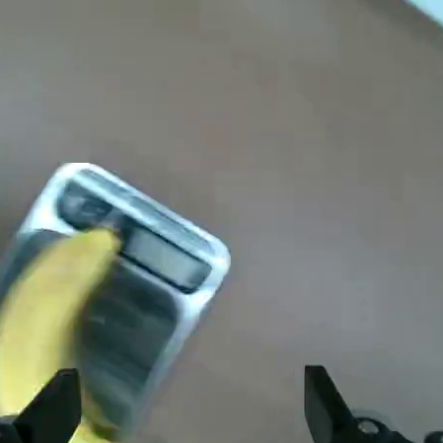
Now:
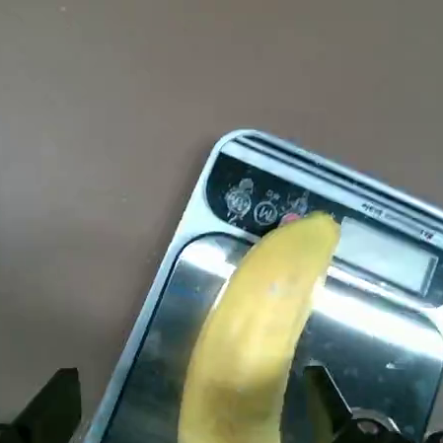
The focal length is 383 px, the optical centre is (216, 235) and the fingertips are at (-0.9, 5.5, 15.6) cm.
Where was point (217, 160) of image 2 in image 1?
[66, 182]
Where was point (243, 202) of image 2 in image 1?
[77, 210]
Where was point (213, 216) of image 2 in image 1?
[56, 216]
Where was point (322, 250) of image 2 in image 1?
[102, 251]
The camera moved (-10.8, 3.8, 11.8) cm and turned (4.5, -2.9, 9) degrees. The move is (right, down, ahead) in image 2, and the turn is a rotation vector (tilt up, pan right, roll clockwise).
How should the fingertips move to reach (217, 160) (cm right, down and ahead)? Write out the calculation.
Same point in image 1: (66, 182)
Lens distortion: small
Without the rotation = (66, 182) rotated by (-4.5, 2.9, -9) degrees = (85, 235)
Parallax in x = 85 - 217 = -132 px
Pixels from centre = 85 - 216 = -131 px
Depth = (focal length · move right - pixels from centre · move ahead) / parallax = (383 · (-10.8) - (-131) · 11.8) / (-132) = (-4136.4 - (-1545.8)) / (-132) = -2590.6 / (-132) = 19.6 cm
Right of the camera = (x - centre x) · depth / focal length = (217 - 216) · 19.6 / 383 = 0.1 cm
Down from the camera = (y - centre y) · depth / focal length = (160 - 235) · 19.6 / 383 = -3.8 cm
Offset = (right, down, depth) - fingertips = (0.1, -3.8, 19.6) - (-0.9, 5.5, 15.6) = (1.0, -9.3, 4.0) cm
If I closed now, would that point be between the fingertips? no
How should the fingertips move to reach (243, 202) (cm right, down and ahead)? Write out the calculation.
Same point in image 1: (77, 210)
Lens distortion: small
Without the rotation = (77, 210) rotated by (-4.5, 2.9, -9) degrees = (99, 260)
Parallax in x = 99 - 243 = -144 px
Pixels from centre = 99 - 216 = -117 px
Depth = (focal length · move right - pixels from centre · move ahead) / parallax = (383 · (-10.8) - (-117) · 11.8) / (-144) = (-4136.4 - (-1380.6)) / (-144) = -2755.8 / (-144) = 19.1 cm
Right of the camera = (x - centre x) · depth / focal length = (243 - 216) · 19.1 / 383 = 1.3 cm
Down from the camera = (y - centre y) · depth / focal length = (202 - 235) · 19.1 / 383 = -1.6 cm
Offset = (right, down, depth) - fingertips = (1.3, -1.6, 19.1) - (-0.9, 5.5, 15.6) = (2.2, -7.1, 3.5) cm
If I closed now, would that point be between the fingertips? no
